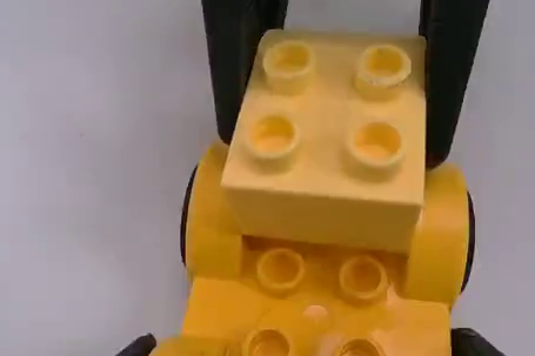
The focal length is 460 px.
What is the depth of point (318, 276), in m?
0.089
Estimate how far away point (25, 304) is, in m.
0.106
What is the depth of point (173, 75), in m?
0.151
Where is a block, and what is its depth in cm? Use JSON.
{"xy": [323, 168], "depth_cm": 7.4}
